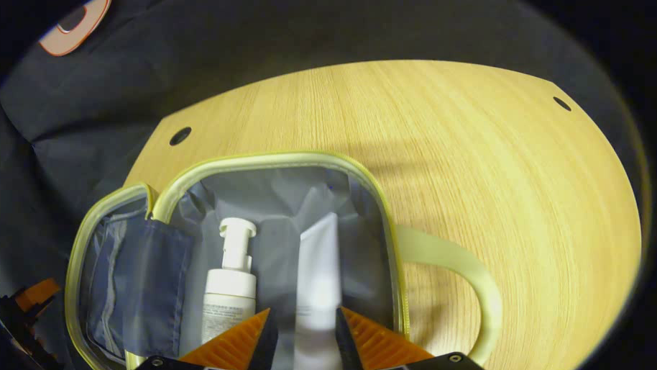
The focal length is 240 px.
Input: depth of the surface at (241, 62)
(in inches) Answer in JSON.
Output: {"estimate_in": 13.9}
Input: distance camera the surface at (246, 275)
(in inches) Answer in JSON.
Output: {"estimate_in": 6.6}
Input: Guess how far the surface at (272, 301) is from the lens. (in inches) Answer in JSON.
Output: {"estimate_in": 6.7}
